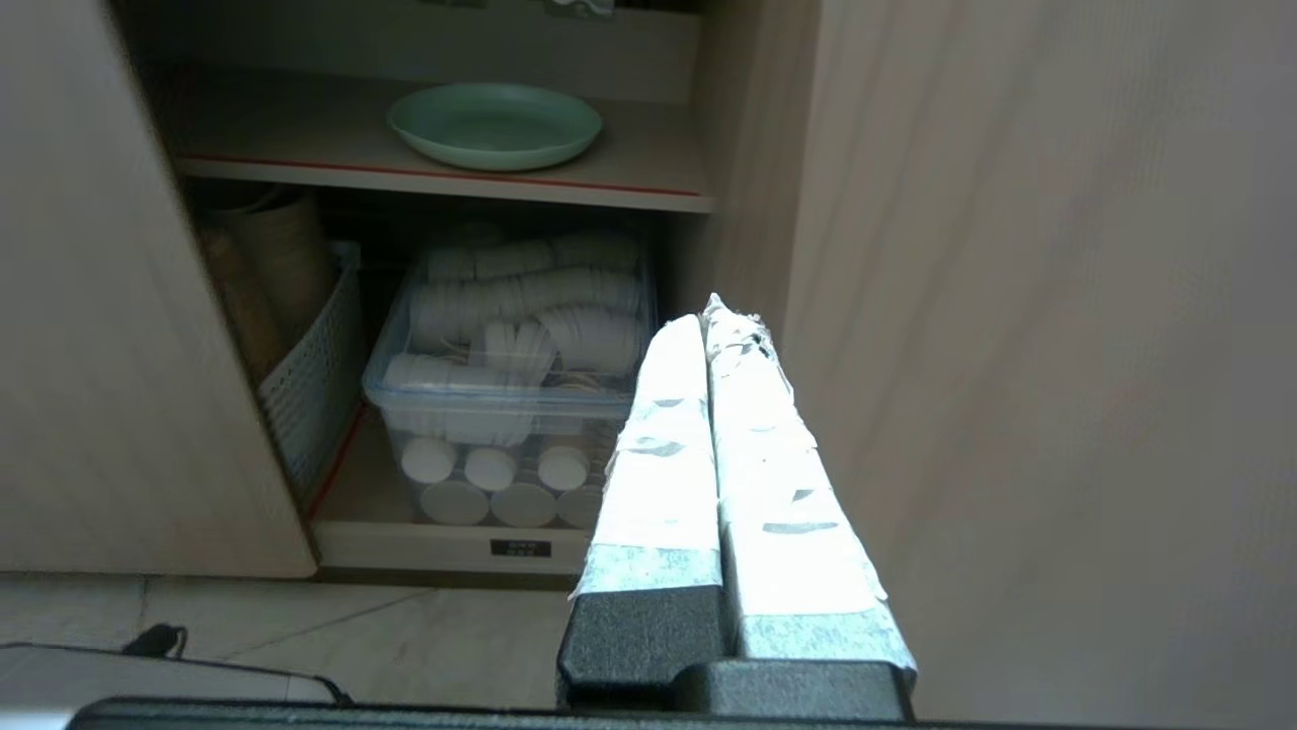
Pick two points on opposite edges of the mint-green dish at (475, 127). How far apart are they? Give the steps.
True size ≈ 19.8 cm
Opposite edges: (392, 127), (601, 127)
Size in pixels = 601 - 392 = 209 px
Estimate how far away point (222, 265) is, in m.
0.630
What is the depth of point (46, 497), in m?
0.658
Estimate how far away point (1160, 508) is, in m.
0.154
